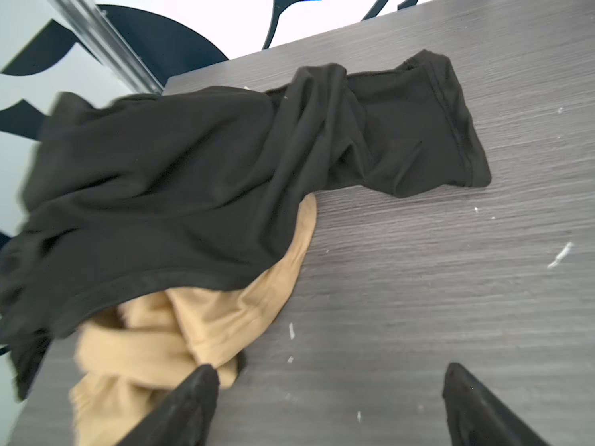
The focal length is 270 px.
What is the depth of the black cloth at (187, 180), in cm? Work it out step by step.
True size ≈ 32.7 cm
Opposite edges: (23, 225), (465, 106)
Apparent size = √((465 − 23)² + (225 − 106)²) = 458 px
Depth = focal length × true size / apparent size = 270 × 32.7 / 458 = 19.3 cm
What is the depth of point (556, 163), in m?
0.202
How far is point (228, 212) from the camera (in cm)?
18.7
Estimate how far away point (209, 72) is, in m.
0.410
